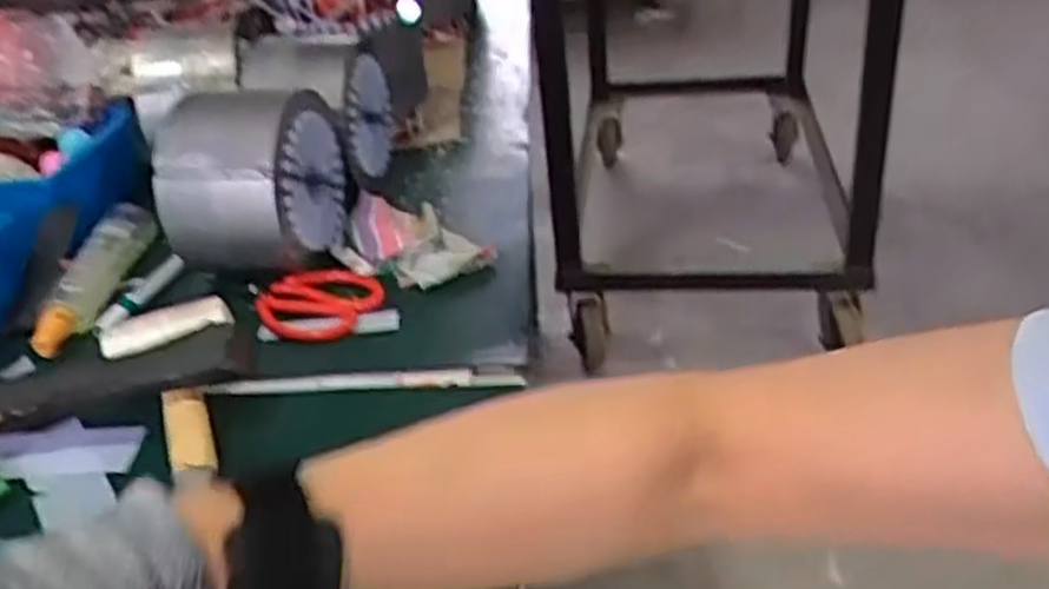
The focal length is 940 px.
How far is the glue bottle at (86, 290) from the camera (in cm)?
80.6
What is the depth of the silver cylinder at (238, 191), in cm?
80.6
